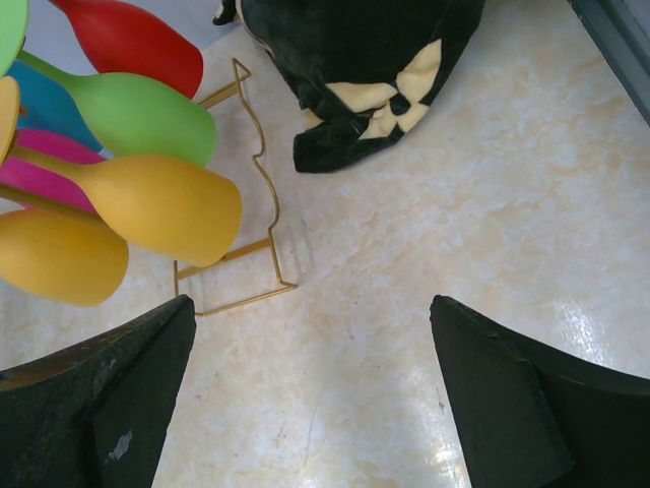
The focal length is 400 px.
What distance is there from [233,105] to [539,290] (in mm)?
488

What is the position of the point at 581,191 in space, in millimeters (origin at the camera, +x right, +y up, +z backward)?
(258, 56, -396)

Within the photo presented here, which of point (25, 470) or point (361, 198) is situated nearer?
point (25, 470)

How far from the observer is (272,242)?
48.3 centimetres

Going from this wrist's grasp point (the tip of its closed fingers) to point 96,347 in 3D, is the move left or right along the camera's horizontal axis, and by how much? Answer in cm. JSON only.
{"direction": "left", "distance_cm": 5.0}

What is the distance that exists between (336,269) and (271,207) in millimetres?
131

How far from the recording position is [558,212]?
1.315 ft

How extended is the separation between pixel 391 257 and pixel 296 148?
0.615ft

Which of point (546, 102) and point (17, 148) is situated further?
point (546, 102)

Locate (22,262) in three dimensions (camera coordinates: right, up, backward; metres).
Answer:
(-0.240, -0.012, -0.313)

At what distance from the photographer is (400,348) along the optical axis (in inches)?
17.24

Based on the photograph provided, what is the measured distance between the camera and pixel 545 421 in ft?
0.248

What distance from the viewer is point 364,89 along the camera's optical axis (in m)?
0.440

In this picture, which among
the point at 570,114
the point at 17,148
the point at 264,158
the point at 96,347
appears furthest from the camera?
the point at 264,158

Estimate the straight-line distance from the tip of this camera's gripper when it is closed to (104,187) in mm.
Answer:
194

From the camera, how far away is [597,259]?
380mm

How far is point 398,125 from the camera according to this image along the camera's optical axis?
45.0 centimetres

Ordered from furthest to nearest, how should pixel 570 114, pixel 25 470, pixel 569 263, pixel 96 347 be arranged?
pixel 570 114
pixel 569 263
pixel 96 347
pixel 25 470

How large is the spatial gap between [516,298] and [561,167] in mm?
144

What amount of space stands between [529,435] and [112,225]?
0.937ft

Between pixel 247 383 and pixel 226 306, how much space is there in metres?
0.105

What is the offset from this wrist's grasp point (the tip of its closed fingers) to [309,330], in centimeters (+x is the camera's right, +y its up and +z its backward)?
(-1.5, -8.1, -33.6)

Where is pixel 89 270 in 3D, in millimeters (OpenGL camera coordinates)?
(-210, -21, -354)

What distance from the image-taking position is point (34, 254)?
1.038ft

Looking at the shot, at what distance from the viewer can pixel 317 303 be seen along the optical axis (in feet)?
1.600

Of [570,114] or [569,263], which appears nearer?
[569,263]

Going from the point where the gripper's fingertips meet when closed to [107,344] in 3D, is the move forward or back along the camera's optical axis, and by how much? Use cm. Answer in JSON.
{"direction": "back", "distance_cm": 5.6}
